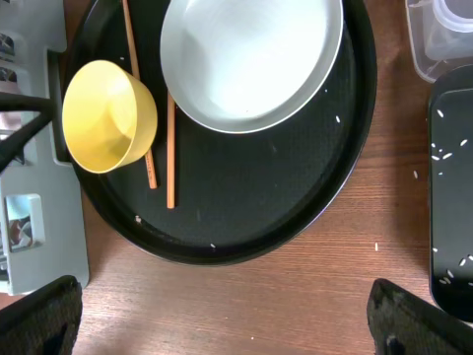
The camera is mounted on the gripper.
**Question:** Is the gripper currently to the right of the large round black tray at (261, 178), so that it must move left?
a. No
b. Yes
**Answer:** a. No

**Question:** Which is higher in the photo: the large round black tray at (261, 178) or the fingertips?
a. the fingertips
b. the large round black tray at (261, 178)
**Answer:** b. the large round black tray at (261, 178)

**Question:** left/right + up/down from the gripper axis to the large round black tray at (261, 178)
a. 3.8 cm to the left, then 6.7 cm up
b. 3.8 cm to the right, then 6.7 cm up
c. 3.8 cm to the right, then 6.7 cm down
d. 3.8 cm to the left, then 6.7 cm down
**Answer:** c. 3.8 cm to the right, then 6.7 cm down

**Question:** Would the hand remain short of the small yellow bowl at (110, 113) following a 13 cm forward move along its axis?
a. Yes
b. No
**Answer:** a. Yes

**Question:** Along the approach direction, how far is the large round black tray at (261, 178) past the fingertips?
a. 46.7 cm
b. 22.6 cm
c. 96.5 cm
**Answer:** b. 22.6 cm

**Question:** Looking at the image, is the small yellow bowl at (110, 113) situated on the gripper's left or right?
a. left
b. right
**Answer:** a. left

